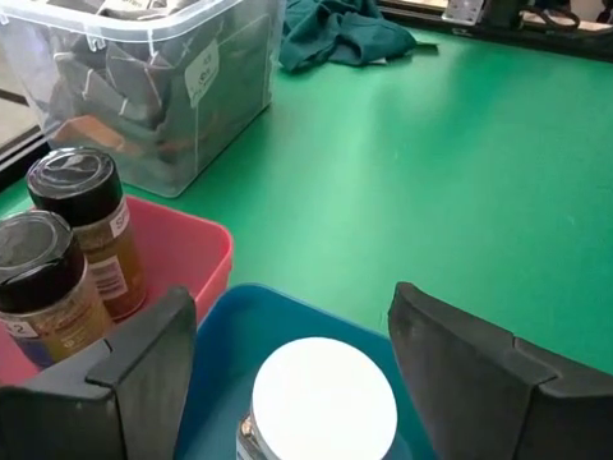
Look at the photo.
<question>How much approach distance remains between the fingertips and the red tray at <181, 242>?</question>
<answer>14.3cm.</answer>
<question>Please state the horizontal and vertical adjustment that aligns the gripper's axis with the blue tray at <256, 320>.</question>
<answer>Left 0.9cm, down 6.3cm.</answer>
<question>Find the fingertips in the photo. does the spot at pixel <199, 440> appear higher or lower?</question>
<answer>Lower.</answer>
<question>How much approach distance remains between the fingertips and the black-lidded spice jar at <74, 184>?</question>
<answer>10.6cm.</answer>
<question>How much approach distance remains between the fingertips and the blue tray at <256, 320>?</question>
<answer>9.5cm.</answer>
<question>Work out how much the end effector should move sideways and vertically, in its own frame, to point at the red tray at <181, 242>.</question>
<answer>Left 5.5cm, down 3.7cm.</answer>
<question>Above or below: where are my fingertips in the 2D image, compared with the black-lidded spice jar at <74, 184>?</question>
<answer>Below.</answer>
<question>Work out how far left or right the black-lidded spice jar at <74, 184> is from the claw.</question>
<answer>Left 10.0cm.</answer>
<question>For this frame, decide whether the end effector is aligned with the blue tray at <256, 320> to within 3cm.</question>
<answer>No.</answer>
